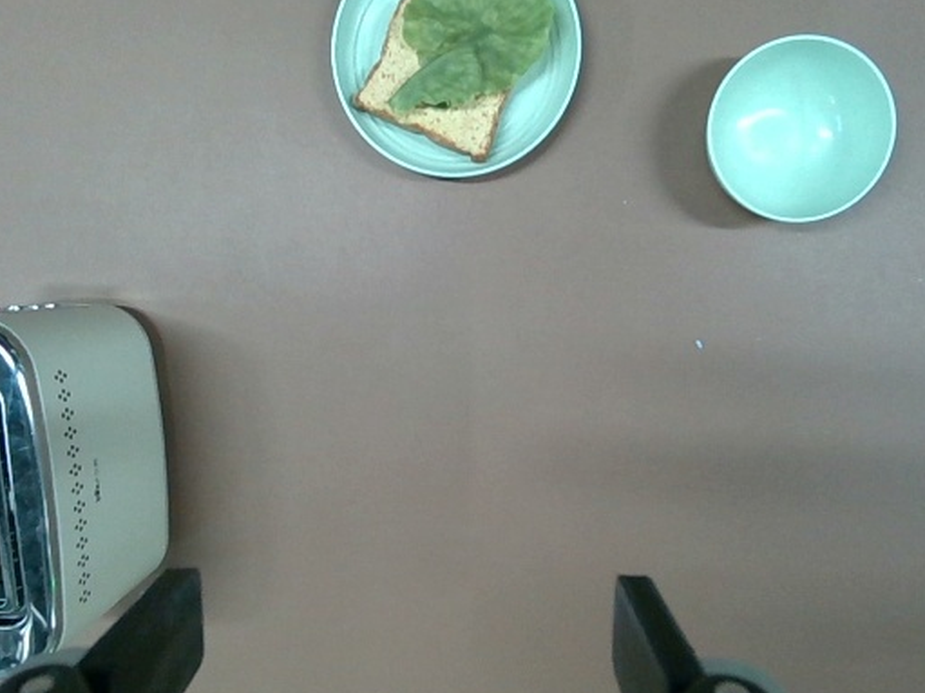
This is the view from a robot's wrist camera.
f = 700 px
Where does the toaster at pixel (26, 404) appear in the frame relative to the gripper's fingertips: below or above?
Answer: The toaster at pixel (26, 404) appears above the gripper's fingertips in the frame.
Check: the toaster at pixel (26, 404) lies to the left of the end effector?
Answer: Yes.
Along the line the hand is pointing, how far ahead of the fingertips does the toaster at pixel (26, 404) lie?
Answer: 284 mm ahead.
